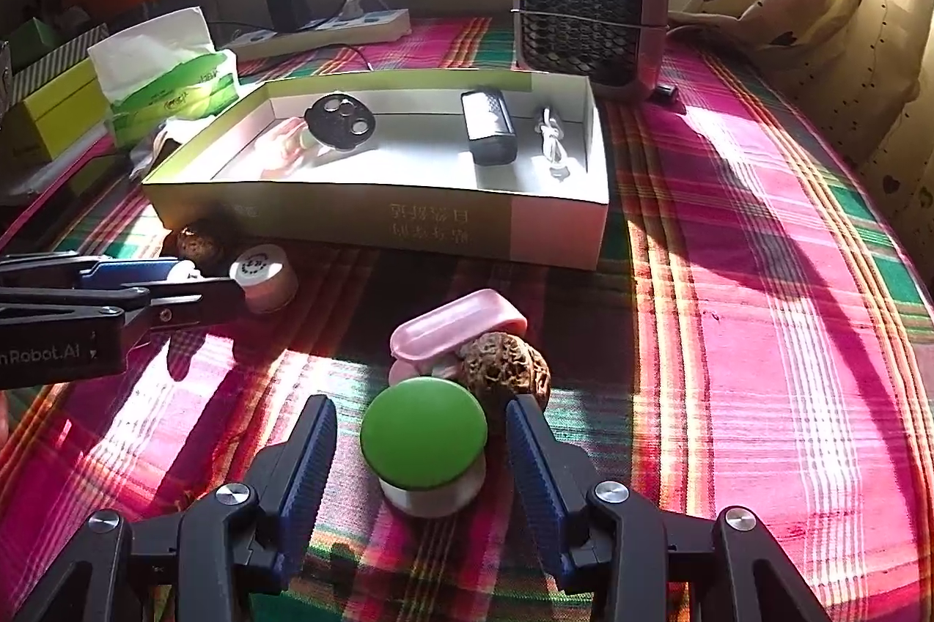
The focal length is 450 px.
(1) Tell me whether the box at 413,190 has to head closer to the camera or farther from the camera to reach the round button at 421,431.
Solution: closer
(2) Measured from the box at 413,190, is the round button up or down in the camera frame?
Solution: down
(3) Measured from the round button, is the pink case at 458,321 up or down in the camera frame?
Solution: up
